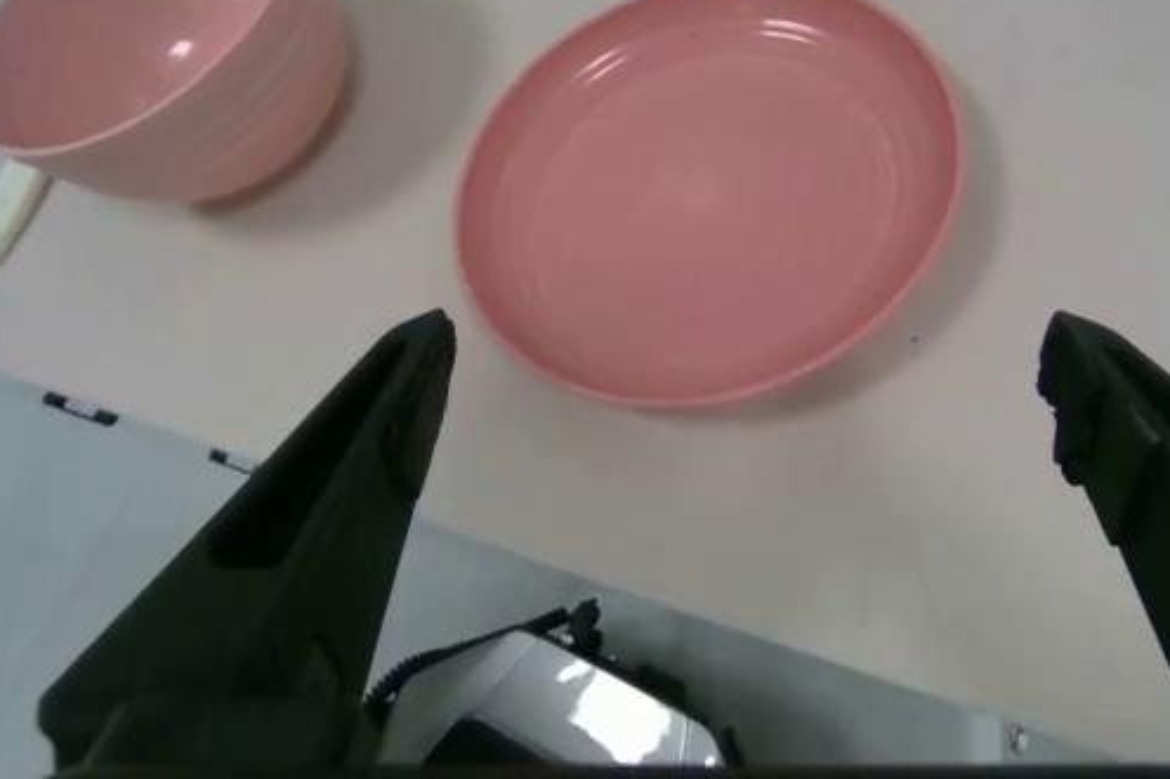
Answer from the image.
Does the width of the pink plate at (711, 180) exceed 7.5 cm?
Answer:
yes
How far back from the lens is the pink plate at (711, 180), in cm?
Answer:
26.9 cm
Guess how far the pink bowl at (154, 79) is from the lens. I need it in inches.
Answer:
13.5 in
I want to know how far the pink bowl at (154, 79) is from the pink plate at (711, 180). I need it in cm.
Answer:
26.3 cm
